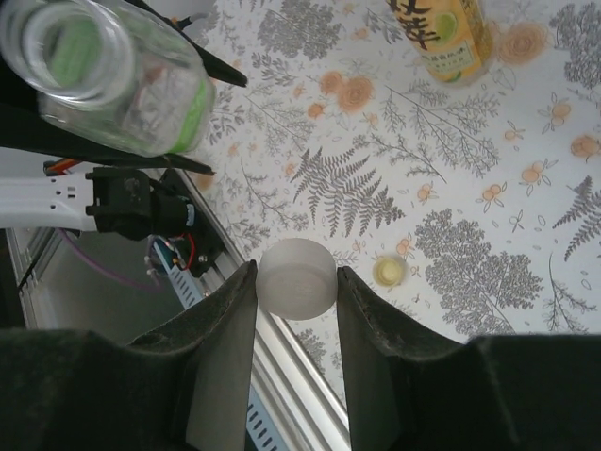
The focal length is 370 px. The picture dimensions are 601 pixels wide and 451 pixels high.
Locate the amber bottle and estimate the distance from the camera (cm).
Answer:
(442, 33), 29.1 cm

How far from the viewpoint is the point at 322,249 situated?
0.469ft

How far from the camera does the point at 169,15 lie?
2.202 feet

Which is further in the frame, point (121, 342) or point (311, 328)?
point (121, 342)

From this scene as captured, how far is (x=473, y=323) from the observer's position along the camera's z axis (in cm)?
33.3

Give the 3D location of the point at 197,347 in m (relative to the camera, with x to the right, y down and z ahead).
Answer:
(-0.018, 0.022, 0.065)

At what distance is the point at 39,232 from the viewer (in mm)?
917

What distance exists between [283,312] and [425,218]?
0.27 m

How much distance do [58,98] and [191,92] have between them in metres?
0.06

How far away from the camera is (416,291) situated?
367 mm

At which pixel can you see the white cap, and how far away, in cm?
(296, 277), 13.7 cm

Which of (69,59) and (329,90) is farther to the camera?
(329,90)

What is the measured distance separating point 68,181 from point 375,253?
37.2 cm

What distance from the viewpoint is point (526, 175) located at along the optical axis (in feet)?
1.07

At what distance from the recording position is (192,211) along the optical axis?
563 millimetres

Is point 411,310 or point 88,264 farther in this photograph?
point 88,264

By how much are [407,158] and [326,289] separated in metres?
0.29

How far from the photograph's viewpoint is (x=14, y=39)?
0.10m

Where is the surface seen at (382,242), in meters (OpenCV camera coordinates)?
(0.087, 0.018, 0.395)
